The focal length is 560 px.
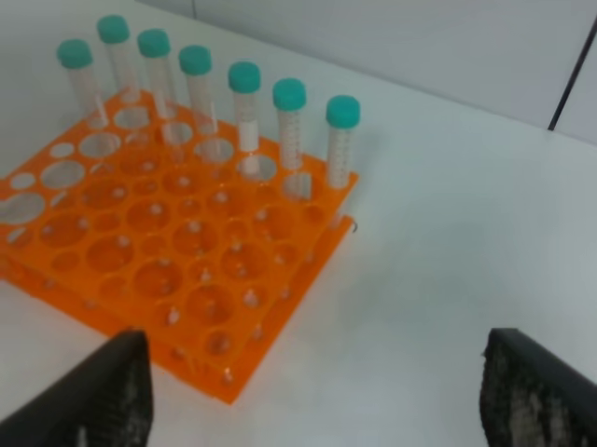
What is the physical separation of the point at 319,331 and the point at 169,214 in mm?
122

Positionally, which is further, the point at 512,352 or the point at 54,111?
the point at 54,111

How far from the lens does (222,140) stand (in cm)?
39.8

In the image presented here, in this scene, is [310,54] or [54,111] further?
[310,54]

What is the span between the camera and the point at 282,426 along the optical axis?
327 millimetres

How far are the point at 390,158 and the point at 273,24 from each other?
0.201 meters

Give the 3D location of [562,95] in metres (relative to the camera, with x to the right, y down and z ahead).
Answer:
(0.223, -0.111, 0.477)

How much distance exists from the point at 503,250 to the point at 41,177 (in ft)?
1.075

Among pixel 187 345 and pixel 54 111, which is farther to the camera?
pixel 54 111

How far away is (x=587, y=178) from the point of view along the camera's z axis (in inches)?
18.51

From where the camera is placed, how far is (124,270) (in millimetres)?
321

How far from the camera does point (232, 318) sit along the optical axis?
1.002 feet

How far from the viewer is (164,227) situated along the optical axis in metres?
0.342

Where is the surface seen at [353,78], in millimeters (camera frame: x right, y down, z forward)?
(55, -144, 548)

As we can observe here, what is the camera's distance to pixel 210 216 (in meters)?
0.349

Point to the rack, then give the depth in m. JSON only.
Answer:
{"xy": [141, 242], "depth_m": 0.333}

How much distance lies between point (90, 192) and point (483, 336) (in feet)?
0.900

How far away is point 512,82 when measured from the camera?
49.0cm
